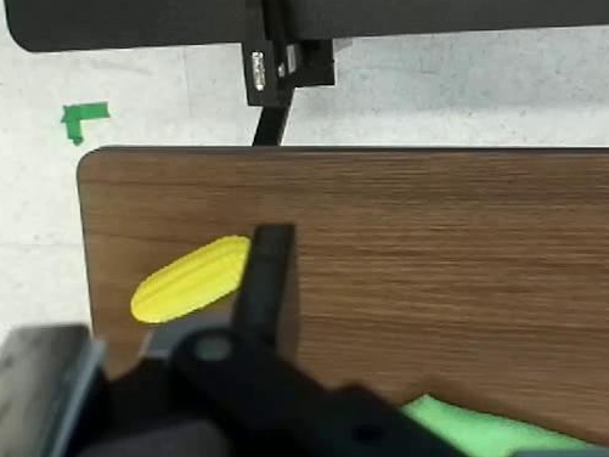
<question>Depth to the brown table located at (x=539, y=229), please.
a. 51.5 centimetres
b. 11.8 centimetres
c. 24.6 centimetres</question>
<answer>a</answer>
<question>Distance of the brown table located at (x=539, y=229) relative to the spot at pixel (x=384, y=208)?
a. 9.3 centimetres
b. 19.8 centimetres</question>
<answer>a</answer>
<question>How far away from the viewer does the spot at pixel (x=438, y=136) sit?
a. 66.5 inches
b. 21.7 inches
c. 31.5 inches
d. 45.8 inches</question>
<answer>d</answer>
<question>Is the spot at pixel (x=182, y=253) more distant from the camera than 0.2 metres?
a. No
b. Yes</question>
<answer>b</answer>
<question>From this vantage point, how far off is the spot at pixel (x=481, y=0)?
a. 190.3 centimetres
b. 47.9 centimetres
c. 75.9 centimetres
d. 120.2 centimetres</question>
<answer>b</answer>
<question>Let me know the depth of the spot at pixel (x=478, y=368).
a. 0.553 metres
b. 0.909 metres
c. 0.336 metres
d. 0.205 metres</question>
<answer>a</answer>
